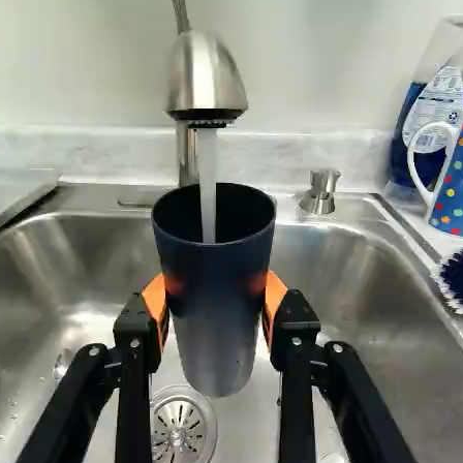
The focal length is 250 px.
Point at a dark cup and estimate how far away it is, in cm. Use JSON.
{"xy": [214, 280], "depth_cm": 12.6}
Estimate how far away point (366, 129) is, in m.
0.406
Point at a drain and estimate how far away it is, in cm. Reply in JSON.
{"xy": [184, 417], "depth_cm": 35.6}
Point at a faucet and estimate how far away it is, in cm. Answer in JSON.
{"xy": [207, 98], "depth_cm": 13.3}
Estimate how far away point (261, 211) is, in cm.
16.1
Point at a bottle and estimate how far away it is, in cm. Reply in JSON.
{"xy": [453, 78], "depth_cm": 29.8}
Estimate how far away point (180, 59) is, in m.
0.145
